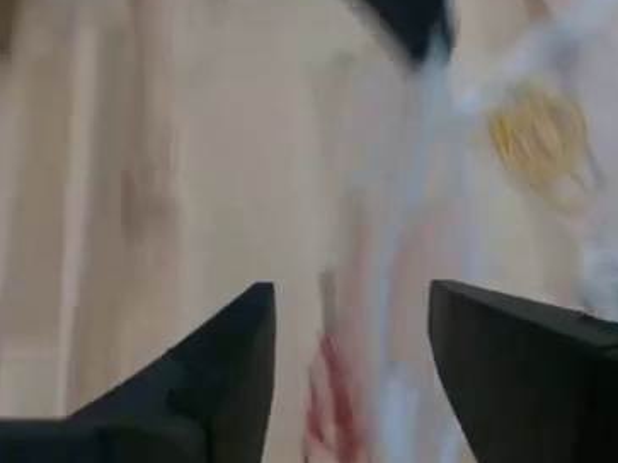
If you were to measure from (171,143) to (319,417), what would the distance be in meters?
0.21

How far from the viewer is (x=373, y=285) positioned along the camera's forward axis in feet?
1.12

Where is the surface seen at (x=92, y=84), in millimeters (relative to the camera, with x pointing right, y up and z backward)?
(-169, 115, -422)

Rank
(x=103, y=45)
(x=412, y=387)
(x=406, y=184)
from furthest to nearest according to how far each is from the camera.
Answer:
(x=103, y=45)
(x=406, y=184)
(x=412, y=387)

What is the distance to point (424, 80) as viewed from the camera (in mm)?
375

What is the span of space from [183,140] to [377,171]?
0.14 m

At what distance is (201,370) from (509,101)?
0.34m

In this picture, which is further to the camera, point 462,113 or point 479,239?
point 462,113

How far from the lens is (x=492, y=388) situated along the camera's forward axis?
0.247ft

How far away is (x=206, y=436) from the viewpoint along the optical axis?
0.06m

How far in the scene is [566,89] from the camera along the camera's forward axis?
355mm

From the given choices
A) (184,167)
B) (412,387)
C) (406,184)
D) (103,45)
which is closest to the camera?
(412,387)

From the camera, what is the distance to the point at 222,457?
6.9 centimetres

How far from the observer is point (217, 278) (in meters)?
0.36

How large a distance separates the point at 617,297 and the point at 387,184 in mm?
147

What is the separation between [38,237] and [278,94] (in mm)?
200

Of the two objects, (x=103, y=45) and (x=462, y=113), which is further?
(x=103, y=45)

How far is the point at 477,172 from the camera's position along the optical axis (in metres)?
0.35

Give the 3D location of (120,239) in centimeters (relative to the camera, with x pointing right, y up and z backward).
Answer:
(-13.1, -0.5, -37.9)

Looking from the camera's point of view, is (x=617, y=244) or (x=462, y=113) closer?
(x=617, y=244)

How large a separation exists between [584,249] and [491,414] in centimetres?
28.4

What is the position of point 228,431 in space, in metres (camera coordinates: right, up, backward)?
(-0.010, -0.026, -0.072)

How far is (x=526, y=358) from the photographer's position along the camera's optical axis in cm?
7.6
